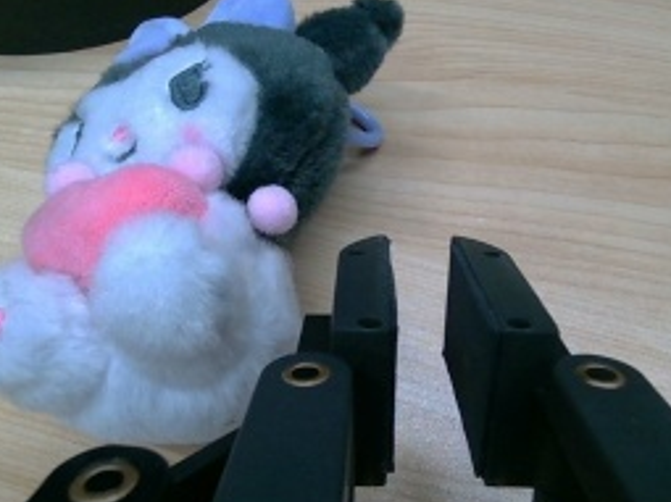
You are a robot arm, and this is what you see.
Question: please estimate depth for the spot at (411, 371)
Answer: Maybe 13.5 centimeters.

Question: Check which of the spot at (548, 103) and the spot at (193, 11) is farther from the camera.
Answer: The spot at (193, 11) is more distant.

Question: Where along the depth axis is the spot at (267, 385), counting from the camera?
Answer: It's about 6.8 centimeters away.

